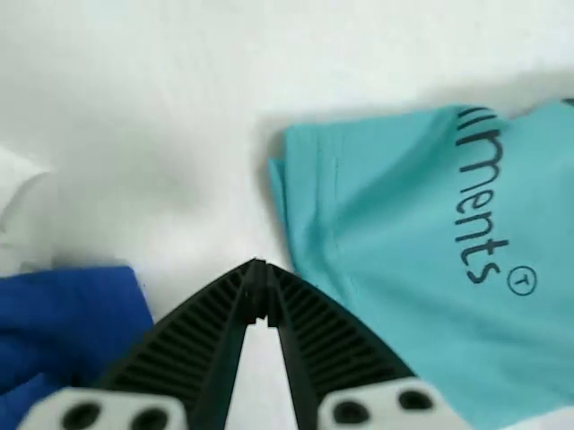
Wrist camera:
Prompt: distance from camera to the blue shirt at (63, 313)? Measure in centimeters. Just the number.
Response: 14.8

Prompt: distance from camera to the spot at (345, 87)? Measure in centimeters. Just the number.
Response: 14.0

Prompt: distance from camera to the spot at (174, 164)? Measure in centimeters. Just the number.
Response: 15.0

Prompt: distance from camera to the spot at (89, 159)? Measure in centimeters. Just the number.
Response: 14.9

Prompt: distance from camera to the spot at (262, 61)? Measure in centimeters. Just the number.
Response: 13.6

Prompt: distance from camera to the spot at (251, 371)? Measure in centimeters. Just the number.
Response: 19.1

